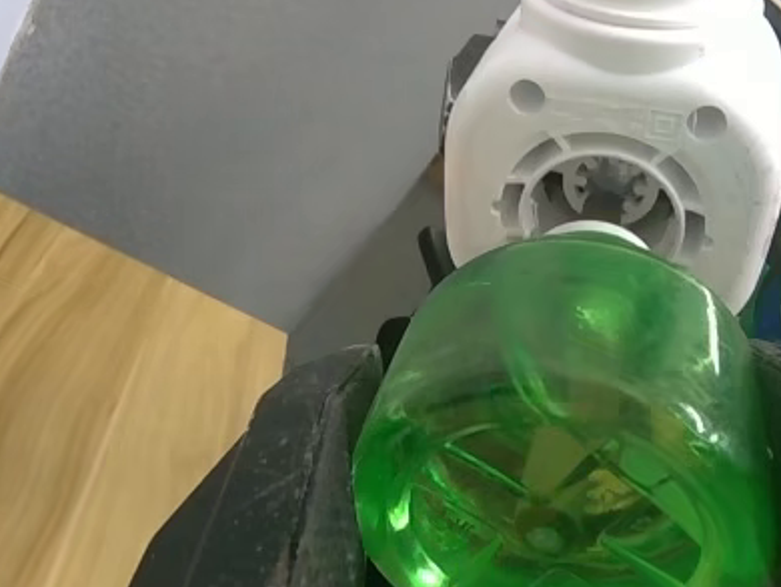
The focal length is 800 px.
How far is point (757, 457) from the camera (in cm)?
8.1
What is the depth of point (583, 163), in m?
0.121
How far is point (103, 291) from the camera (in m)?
0.515
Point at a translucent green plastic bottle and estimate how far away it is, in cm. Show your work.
Pixel: (559, 465)
Endpoints: (355, 466), (762, 432)
Span in pixels = √((762 − 355)² + (466 − 432)²) = 408 px
Real span ≈ 4.2 cm
Depth = focal length × real span / span in pixels = 800 × 4.2 / 408 = 8.2 cm
